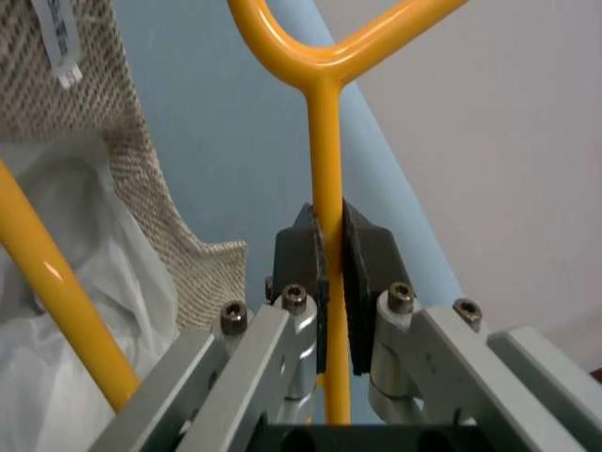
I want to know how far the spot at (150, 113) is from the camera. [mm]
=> 545
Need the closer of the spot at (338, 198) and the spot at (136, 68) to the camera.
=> spot at (338, 198)
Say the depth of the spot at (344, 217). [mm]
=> 125
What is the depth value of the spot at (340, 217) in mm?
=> 126
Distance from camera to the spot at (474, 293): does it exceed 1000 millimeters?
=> Nope.
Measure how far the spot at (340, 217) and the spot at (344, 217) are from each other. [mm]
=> 2
